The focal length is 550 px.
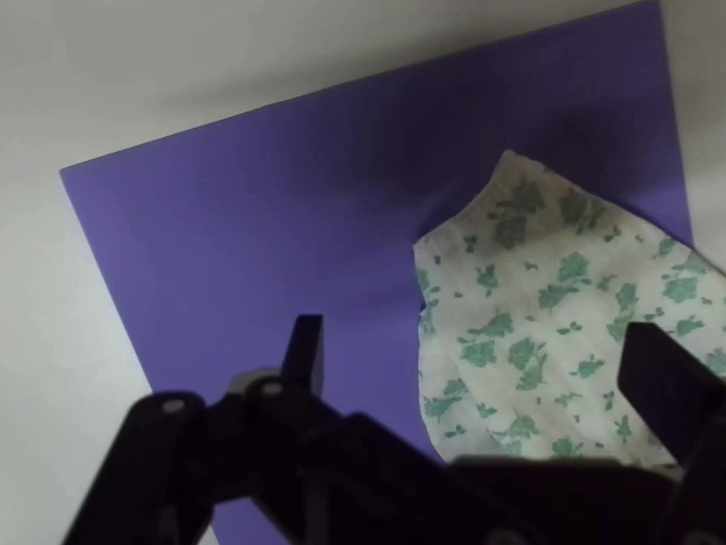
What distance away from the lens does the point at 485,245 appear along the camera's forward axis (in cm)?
21.4

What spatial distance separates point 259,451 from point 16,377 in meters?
0.199

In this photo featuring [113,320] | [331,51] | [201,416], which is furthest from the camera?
[113,320]

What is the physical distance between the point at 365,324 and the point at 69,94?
0.157 metres

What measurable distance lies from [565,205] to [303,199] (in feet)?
0.356

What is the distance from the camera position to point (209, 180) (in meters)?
0.239

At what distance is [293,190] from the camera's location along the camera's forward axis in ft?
0.791

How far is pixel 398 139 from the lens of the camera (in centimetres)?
23.7

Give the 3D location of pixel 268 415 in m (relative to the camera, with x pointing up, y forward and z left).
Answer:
(-0.028, 0.107, 0.018)

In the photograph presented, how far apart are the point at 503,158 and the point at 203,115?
0.406 feet

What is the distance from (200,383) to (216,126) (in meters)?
0.118

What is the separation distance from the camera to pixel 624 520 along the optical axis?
8.3cm

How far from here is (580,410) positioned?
0.832 feet

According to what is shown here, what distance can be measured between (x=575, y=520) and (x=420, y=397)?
7.25 inches

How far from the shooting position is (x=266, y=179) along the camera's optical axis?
23.9 cm

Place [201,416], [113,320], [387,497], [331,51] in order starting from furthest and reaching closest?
[113,320]
[331,51]
[201,416]
[387,497]

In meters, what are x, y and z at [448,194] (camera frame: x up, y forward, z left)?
(0.035, 0.244, -0.038)

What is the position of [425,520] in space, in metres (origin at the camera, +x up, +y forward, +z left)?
(-0.033, 0.073, -0.008)

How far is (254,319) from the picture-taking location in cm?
25.6

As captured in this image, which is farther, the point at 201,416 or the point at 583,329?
the point at 583,329

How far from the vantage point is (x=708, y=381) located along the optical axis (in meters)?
0.125

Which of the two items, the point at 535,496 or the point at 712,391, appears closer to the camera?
the point at 535,496

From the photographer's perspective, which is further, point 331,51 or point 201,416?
point 331,51
